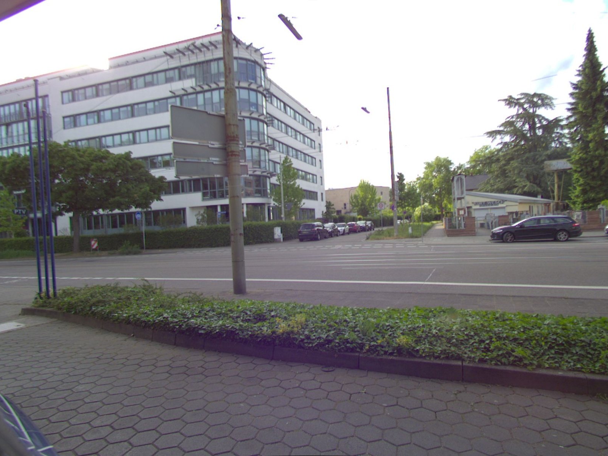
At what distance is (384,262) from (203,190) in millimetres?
33110

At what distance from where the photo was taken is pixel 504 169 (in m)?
72.0

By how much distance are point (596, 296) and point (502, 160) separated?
75.4m

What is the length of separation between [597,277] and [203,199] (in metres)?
38.3

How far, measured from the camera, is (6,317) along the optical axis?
814cm

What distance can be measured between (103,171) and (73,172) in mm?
8637

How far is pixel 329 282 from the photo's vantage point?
1122 cm

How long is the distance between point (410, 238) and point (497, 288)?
21.0m

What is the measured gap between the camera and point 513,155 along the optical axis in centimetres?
7021

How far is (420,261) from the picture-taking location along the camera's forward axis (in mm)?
14719

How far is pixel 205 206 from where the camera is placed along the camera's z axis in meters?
42.2

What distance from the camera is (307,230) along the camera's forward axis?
33876 mm

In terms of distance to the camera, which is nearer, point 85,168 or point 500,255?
point 500,255

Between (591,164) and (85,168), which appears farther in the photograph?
(591,164)

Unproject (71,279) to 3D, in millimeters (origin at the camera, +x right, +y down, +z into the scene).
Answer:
(-9733, 2109, 16176)

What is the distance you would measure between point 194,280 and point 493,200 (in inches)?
1473

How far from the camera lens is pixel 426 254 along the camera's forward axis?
17476mm

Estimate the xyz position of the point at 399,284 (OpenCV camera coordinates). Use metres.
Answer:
(2.57, 1.48, 10.14)

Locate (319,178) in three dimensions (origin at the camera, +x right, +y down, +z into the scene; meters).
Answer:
(2.89, -9.13, 72.00)

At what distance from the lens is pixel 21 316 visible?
791cm

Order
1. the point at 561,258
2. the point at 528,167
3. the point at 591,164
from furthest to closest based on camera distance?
the point at 528,167 → the point at 591,164 → the point at 561,258

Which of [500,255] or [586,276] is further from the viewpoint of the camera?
[500,255]

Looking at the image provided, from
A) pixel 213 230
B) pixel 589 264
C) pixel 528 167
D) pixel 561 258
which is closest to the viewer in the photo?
pixel 589 264
